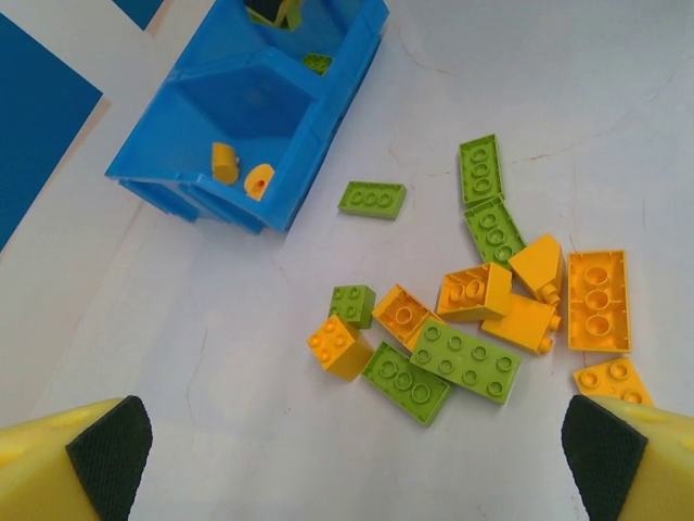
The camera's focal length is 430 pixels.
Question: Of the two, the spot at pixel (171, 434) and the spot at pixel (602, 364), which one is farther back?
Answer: the spot at pixel (171, 434)

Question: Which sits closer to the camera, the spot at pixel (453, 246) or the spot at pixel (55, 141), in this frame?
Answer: the spot at pixel (453, 246)

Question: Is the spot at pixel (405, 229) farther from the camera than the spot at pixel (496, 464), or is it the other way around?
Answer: the spot at pixel (405, 229)

